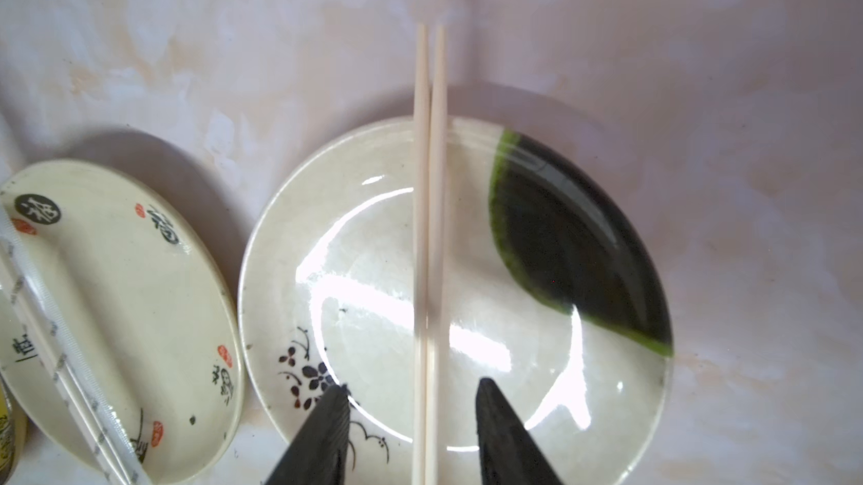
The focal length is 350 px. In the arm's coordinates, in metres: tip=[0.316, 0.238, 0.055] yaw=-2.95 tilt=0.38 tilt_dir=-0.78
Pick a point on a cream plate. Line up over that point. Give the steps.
Cream plate: pixel (555, 306)
Where the gripper would land: (434, 335)
Offset right in the picture ~ 0.042 m
Offset up in the picture ~ 0.014 m
Picture right, in the arm's axes = (cos(yaw), sin(yaw)) = (cos(-2.95), sin(-2.95)) = (-0.982, -0.190)
Picture up, in the arm's axes = (-sin(yaw), cos(yaw)) = (0.190, -0.982)
Move = offset right * picture right + offset up * picture up = 0.042 * (-0.982, -0.190) + 0.014 * (0.190, -0.982) = (-0.039, -0.022) m
New position = tip + move = (0.316, 0.238) + (-0.039, -0.022) = (0.277, 0.216) m
Distance to move = sqrt((-0.039)**2 + (-0.022)**2) = 0.045 m
Lined up to begin with (within 0.02 m)? 0.045 >= 0.02, so no
